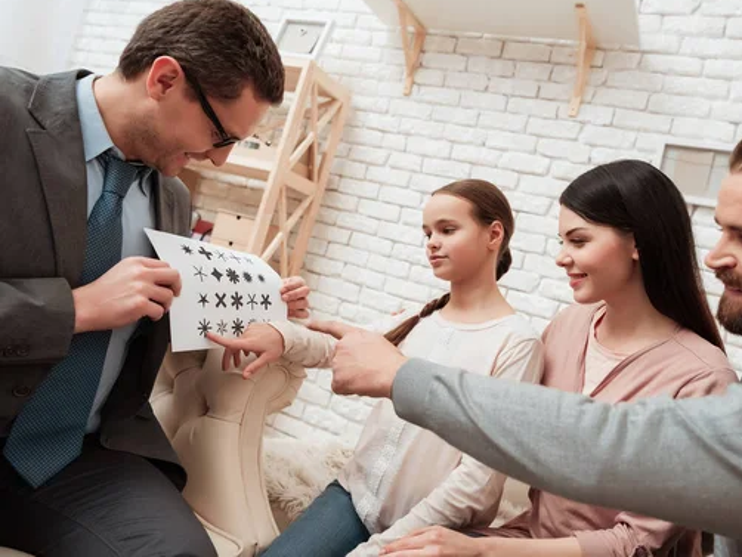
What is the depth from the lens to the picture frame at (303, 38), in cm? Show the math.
Opposite edges: (276, 38), (327, 38)
Actual span parallel to the image plane ≈ 22.7 cm
Apparent span = 327 - 276 = 51 px
Focal length ≈ 640 px
Distance = focal length × actual span / apparent span = 640 × 22.7 / 51 = 284.9 cm
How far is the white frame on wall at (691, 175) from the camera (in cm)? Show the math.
Opposite edges: (659, 167), (728, 167)
Actual span parallel to the image plane ≈ 24.4 cm
Apparent span = 728 - 659 = 69 px
Distance = focal length × actual span / apparent span = 640 × 24.4 / 69 = 226.3 cm
